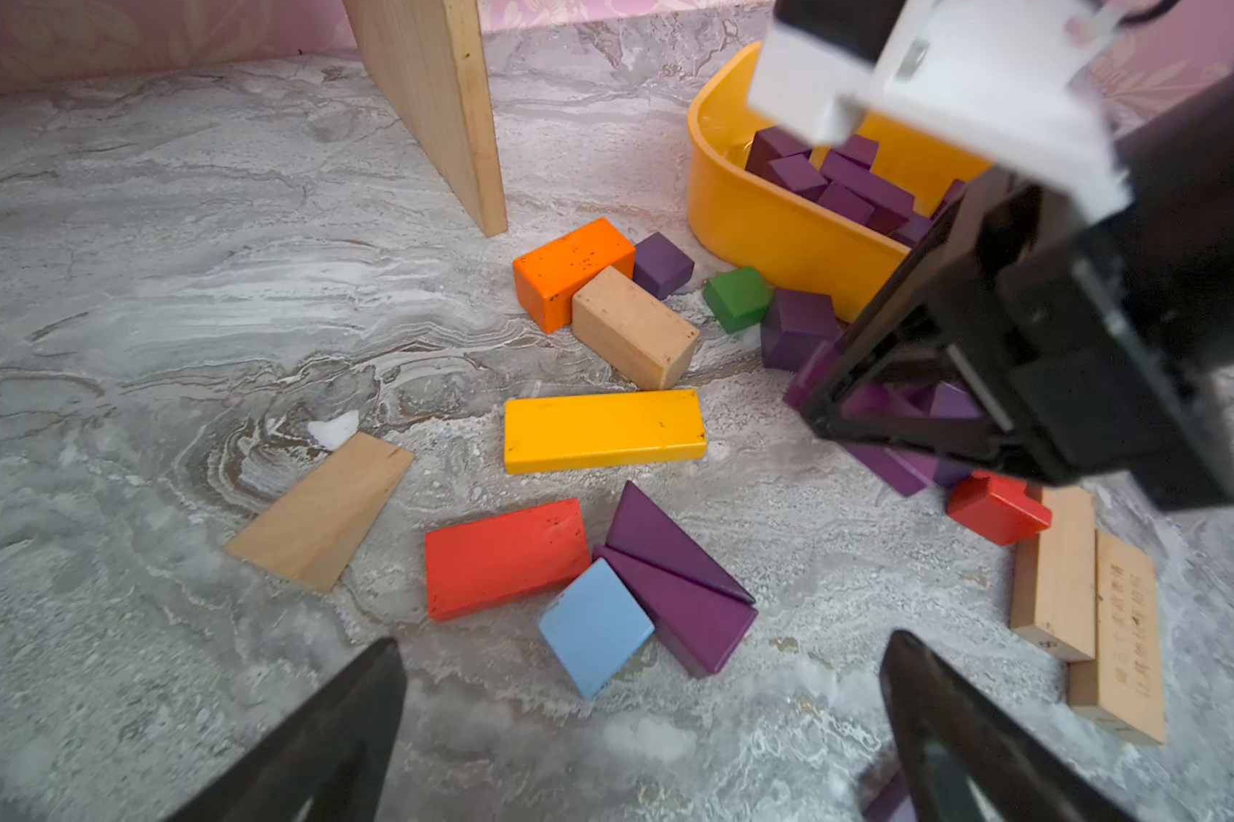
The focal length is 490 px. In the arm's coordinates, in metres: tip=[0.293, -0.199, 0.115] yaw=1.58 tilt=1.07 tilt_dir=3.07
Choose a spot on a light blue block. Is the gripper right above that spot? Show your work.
Light blue block: pixel (594, 627)
Spot straight below the gripper: (613, 686)
Error right in the image ≈ -0.007 m
Error up in the image ≈ 0.016 m
Image right, in the arm's axes = (cos(yaw), sin(yaw)) = (cos(1.58), sin(1.58)) = (-0.009, 1.000)
Image up, in the arm's axes = (-sin(yaw), cos(yaw)) = (-1.000, -0.009)
Move = error right × image right + error up × image up = -0.007 × (-0.009, 1.000) + 0.016 × (-1.000, -0.009) = (-0.016, -0.007) m
Target = tip + move = (0.293, -0.199) + (-0.016, -0.007) = (0.277, -0.206) m
Distance to move = √((-0.016)² + (-0.007)²) = 0.017 m
Lined up (within 0.02 m)? 0.017 < 0.02, so yes
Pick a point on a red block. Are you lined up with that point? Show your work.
Red block: pixel (505, 556)
Spot straight below the gripper: (613, 686)
Error right in the image ≈ -0.042 m
Error up in the image ≈ 0.041 m
Image right, in the arm's axes = (cos(yaw), sin(yaw)) = (cos(1.58), sin(1.58)) = (-0.009, 1.000)
Image up, in the arm's axes = (-sin(yaw), cos(yaw)) = (-1.000, -0.009)
Move = error right × image right + error up × image up = -0.042 × (-0.009, 1.000) + 0.041 × (-1.000, -0.009) = (-0.041, -0.042) m
Target = tip + move = (0.293, -0.199) + (-0.041, -0.042) = (0.252, -0.241) m
Distance to move = √((-0.041)² + (-0.042)²) = 0.059 m
Lined up (within 0.02 m)? 0.059 ≥ 0.02, so no
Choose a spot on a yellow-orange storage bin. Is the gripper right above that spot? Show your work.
Yellow-orange storage bin: pixel (768, 233)
Spot straight below the gripper: (613, 686)
Error right in the image ≈ 0.076 m
Error up in the image ≈ 0.196 m
Image right, in the arm's axes = (cos(yaw), sin(yaw)) = (cos(1.58), sin(1.58)) = (-0.009, 1.000)
Image up, in the arm's axes = (-sin(yaw), cos(yaw)) = (-1.000, -0.009)
Move = error right × image right + error up × image up = 0.076 × (-0.009, 1.000) + 0.196 × (-1.000, -0.009) = (-0.197, 0.074) m
Target = tip + move = (0.293, -0.199) + (-0.197, 0.074) = (0.096, -0.125) m
Distance to move = √((-0.197)² + 0.074²) = 0.210 m
Lined up (within 0.02 m)? 0.210 ≥ 0.02, so no
